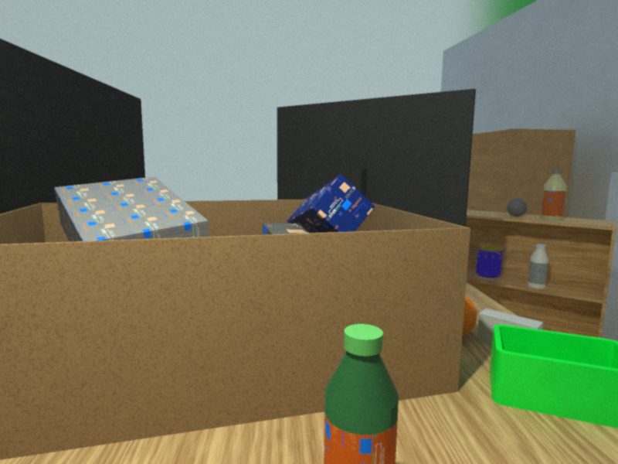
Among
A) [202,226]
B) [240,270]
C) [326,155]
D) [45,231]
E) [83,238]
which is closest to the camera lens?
[240,270]

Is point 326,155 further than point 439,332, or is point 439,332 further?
point 326,155

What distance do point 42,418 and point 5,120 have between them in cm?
59.0

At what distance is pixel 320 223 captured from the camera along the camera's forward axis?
0.635 meters

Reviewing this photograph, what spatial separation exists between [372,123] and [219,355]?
700mm

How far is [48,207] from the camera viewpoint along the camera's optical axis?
74.6 cm

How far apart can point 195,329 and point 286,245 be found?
13.2cm

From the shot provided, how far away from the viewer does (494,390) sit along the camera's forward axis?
0.531m

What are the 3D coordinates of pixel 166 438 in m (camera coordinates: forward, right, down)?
(0.456, -0.156, 0.225)

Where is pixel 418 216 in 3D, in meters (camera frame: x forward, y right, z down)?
(0.628, 0.165, -0.023)

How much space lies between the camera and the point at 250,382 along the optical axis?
475 millimetres

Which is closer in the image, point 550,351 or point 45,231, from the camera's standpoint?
point 550,351

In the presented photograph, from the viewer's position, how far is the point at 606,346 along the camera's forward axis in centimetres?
55.3

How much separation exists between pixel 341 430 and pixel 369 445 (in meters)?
0.023

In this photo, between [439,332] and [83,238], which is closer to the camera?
[83,238]

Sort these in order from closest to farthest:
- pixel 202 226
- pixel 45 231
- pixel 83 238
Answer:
1. pixel 83 238
2. pixel 202 226
3. pixel 45 231

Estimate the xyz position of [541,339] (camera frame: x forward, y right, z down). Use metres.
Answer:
(0.581, 0.324, 0.150)

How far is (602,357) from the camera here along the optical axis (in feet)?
1.828

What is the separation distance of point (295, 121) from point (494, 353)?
31.25 inches

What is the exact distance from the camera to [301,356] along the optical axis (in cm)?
48.6

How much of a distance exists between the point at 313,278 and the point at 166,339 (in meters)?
0.170

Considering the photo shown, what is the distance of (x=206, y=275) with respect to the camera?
17.40 inches

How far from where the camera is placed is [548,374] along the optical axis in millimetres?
498
